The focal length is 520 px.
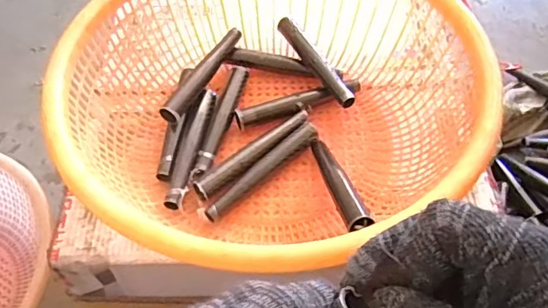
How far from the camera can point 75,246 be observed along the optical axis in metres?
0.512

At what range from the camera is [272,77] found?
63.5 cm

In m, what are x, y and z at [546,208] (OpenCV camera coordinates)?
(0.411, 0.082, 0.798)

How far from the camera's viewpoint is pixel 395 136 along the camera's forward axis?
1.907 feet

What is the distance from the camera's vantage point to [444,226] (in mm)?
217

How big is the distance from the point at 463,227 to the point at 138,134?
428 mm

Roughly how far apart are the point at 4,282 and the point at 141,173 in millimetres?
411

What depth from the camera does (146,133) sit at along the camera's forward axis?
22.88 inches

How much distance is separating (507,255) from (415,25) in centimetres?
41.3

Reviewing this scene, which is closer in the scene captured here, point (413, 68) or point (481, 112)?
point (481, 112)

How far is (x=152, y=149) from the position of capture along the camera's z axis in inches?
22.72

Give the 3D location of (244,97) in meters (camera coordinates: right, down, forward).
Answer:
(-0.035, -0.067, 0.614)

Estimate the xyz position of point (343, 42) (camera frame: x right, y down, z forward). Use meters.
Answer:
(0.085, -0.136, 0.637)

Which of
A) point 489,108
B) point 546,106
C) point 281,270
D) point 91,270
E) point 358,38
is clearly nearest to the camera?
point 281,270

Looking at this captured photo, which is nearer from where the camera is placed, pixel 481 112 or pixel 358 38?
pixel 481 112

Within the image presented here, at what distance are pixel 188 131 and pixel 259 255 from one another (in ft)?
0.784

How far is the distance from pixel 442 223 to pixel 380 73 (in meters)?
0.420

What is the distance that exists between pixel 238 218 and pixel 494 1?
908mm

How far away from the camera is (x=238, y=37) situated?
62.2cm

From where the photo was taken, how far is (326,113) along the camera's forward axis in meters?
0.599

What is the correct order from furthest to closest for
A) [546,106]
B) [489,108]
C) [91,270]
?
1. [546,106]
2. [91,270]
3. [489,108]

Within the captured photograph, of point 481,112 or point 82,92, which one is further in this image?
point 82,92

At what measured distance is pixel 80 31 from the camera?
1.660 feet
